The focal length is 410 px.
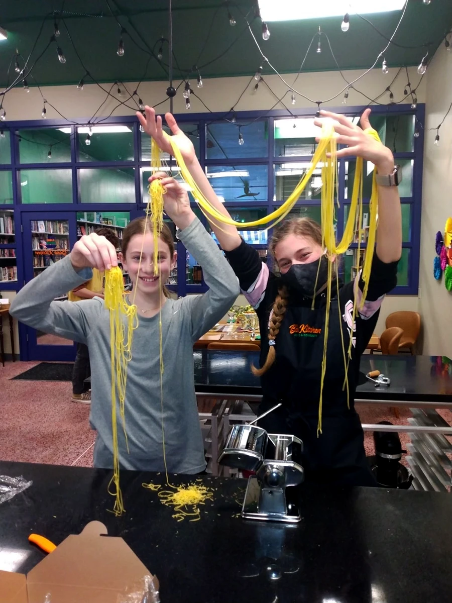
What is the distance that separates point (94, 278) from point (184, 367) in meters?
3.54

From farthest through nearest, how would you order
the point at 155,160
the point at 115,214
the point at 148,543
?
the point at 115,214 → the point at 155,160 → the point at 148,543

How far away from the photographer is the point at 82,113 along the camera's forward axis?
20.1 feet

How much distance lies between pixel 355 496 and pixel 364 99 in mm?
5759

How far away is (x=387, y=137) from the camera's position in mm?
5797

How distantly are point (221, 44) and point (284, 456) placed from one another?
17.2ft

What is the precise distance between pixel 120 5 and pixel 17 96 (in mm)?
2910

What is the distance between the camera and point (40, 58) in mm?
5262

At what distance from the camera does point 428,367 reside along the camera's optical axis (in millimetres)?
2594

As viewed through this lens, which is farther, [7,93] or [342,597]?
[7,93]

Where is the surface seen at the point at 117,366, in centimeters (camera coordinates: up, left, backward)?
(-20, 33, -124)

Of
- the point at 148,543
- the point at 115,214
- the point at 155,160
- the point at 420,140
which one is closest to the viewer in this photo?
the point at 148,543

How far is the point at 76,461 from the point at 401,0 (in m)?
4.77

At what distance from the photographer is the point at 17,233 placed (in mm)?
6363

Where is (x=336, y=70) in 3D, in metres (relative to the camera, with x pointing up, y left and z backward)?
(3.16, -1.51, -5.55)

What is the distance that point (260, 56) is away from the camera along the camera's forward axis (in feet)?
17.1

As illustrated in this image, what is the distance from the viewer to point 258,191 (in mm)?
6027

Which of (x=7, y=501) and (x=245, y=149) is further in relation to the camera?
(x=245, y=149)

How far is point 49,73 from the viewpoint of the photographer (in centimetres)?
572

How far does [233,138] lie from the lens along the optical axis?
260 inches

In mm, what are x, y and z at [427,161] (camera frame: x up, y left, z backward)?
(1843, -2647, -5320)

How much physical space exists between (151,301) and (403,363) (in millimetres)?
1968

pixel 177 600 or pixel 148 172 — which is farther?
pixel 148 172
